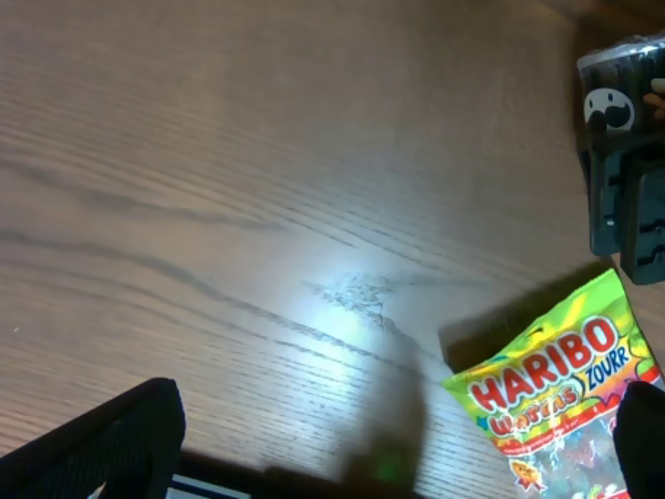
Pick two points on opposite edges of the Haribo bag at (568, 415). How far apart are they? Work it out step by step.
Actual span ≈ 12.5 cm
Opposite edges: (508, 457), (653, 358)
Apparent span = sqrt((653 - 508)^2 + (457 - 358)^2) = 176 px
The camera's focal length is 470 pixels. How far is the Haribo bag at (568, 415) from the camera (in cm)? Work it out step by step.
Depth = focal length * actual span / apparent span = 470 * 12.5 / 176 = 33.4 cm
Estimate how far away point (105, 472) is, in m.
0.073
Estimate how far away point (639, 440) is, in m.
0.087
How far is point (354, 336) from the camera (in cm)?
35.4
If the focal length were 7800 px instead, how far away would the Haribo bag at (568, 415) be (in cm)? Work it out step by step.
Depth = focal length * actual span / apparent span = 7800 * 12.5 / 176 = 554.0 cm
